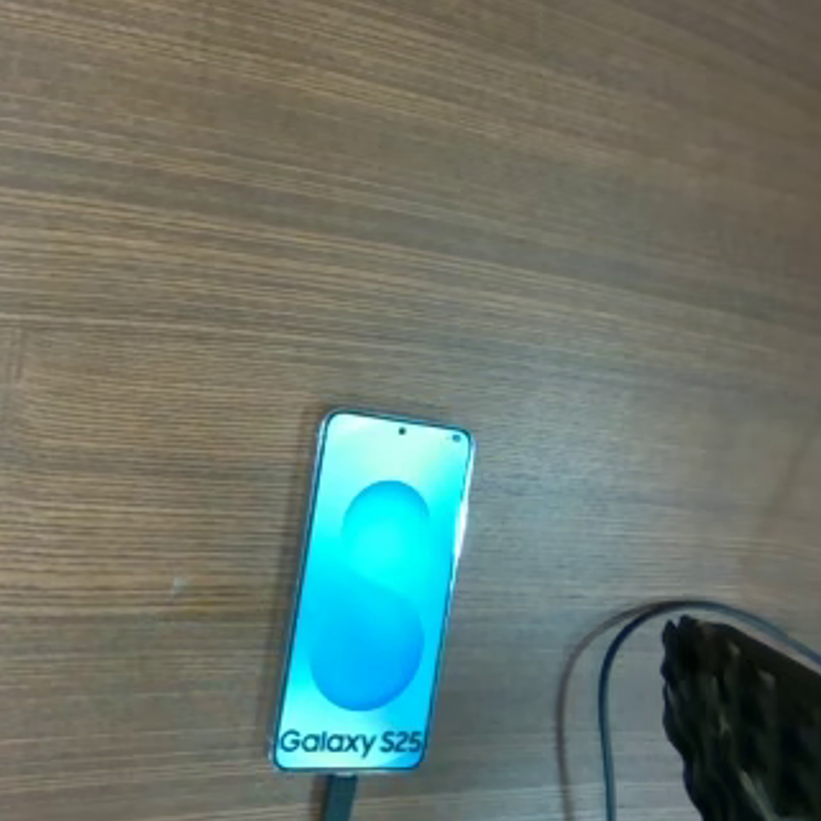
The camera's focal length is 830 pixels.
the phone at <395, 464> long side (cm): 14.5
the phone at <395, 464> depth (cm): 34.3
